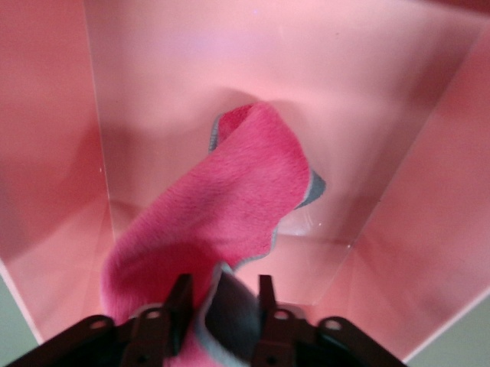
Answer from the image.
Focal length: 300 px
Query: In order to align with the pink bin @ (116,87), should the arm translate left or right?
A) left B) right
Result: A
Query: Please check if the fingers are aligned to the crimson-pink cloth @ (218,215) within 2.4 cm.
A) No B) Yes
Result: A
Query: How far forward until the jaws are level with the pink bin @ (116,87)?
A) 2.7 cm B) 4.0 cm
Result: B
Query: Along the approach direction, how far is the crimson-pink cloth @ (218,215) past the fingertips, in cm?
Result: 1.0 cm
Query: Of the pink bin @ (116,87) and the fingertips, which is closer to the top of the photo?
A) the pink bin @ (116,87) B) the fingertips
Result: A
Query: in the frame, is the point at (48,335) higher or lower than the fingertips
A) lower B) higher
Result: A
